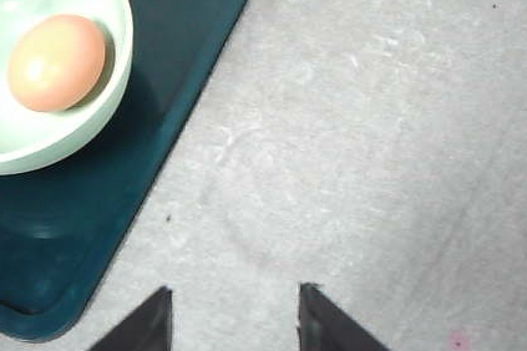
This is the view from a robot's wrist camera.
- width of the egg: 2.3 inches
